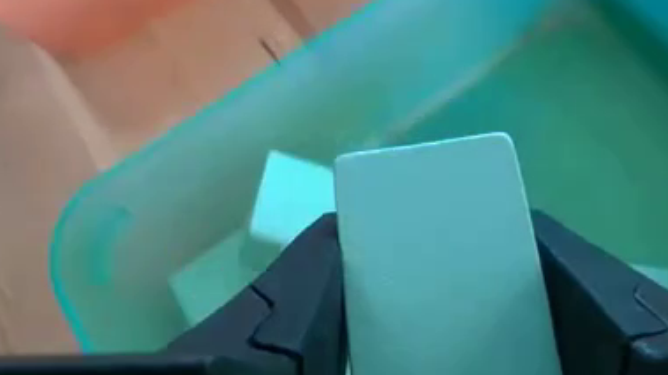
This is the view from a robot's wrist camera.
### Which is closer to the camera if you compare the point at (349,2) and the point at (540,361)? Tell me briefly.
The point at (540,361), by the look of it.

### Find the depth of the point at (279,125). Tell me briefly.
Close to 0.159 metres.

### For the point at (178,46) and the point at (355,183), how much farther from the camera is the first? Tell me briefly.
Around 0.131 metres deeper.

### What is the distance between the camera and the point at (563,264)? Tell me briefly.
0.080 metres, roughly.

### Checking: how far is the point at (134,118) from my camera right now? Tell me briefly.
It's 0.214 metres away.

